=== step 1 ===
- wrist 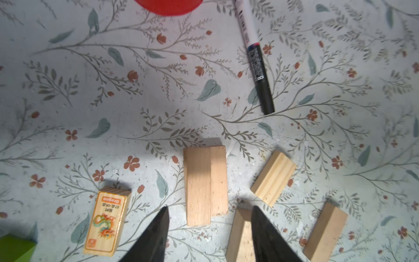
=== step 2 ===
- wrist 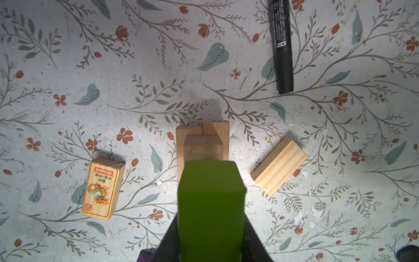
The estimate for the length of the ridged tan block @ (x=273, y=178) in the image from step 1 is 0.059 metres.
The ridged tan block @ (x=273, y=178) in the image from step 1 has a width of 0.034 metres.
